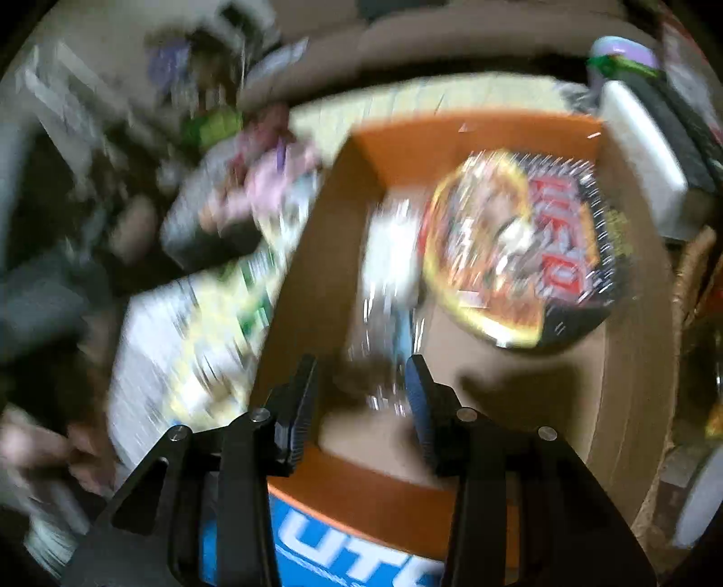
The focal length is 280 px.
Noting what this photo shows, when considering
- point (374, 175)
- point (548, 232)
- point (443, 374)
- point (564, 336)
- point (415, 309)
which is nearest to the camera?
point (564, 336)

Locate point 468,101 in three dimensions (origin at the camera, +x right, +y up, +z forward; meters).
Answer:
(0.156, 0.272, 0.310)

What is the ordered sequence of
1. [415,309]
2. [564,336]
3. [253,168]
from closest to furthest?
1. [564,336]
2. [415,309]
3. [253,168]

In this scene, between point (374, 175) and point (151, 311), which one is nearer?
point (374, 175)

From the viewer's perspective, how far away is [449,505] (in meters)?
0.14

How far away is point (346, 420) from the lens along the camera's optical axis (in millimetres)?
218

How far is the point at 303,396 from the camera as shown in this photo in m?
0.09

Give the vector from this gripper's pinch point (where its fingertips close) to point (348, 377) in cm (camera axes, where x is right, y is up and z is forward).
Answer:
(-1.1, -3.8, 10.4)

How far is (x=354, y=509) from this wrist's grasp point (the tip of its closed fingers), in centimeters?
9.5

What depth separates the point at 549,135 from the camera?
0.525 ft

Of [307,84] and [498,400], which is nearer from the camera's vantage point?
[498,400]

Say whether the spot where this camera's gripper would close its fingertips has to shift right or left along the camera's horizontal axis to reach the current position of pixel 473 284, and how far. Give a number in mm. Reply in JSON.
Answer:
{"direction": "right", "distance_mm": 72}

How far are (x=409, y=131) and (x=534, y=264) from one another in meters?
0.15

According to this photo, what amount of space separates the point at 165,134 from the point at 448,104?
1.49 meters

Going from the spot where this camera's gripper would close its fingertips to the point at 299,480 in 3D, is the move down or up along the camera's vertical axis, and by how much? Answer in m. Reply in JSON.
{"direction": "down", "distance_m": 0.092}

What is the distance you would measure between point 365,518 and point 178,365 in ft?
1.16

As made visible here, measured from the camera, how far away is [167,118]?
1348mm

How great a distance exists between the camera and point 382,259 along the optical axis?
0.23 metres

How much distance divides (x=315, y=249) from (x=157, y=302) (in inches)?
17.28

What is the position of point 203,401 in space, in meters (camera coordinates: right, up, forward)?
(-0.197, -0.139, 0.292)

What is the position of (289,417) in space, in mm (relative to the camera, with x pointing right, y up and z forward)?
(-22, -39, 78)

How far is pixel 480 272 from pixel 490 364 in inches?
2.91

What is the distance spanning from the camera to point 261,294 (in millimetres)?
317

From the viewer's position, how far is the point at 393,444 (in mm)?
195

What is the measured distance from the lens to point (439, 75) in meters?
0.68

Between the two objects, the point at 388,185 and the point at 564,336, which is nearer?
the point at 564,336

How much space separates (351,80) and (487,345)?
977 mm
